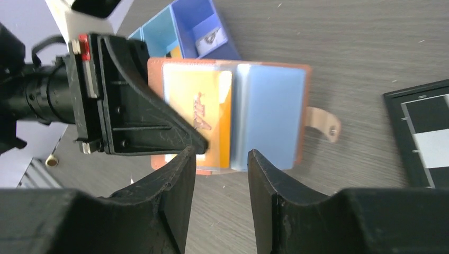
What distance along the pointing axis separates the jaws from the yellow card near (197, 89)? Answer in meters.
0.063 m.
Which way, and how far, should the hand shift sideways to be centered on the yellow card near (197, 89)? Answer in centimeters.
2.1 cm to the left.
